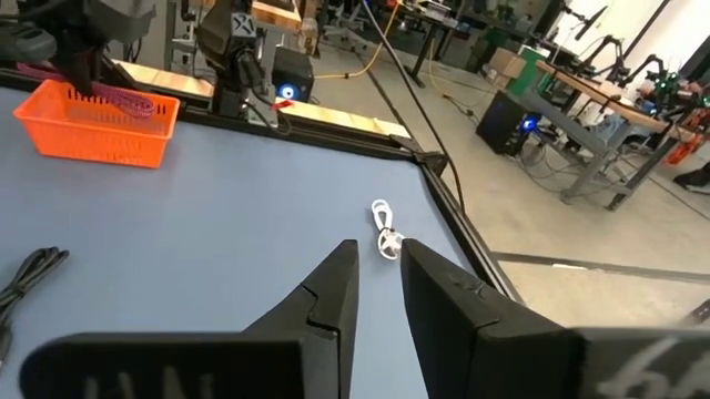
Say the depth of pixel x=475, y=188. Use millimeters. I'd say 2576 mm.
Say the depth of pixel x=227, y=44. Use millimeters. I'd say 517 mm.
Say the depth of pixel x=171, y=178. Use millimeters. I'd say 460 mm.
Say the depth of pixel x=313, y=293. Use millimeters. I'd say 70 mm.
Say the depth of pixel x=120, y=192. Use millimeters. I'd say 413 mm.
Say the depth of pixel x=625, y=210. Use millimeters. I'd say 3135 mm.
